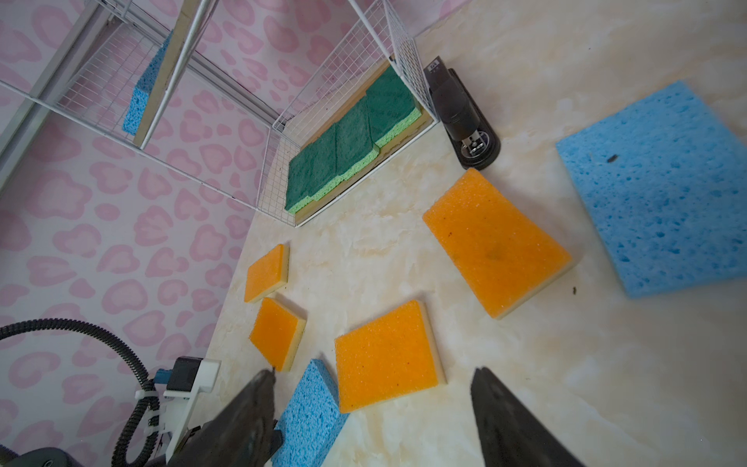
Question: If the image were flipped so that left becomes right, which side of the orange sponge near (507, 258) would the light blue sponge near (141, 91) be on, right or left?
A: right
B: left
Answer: A: right

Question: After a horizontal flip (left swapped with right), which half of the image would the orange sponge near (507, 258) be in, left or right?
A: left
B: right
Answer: A: left

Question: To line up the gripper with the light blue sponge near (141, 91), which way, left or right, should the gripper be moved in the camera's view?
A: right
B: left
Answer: B: left

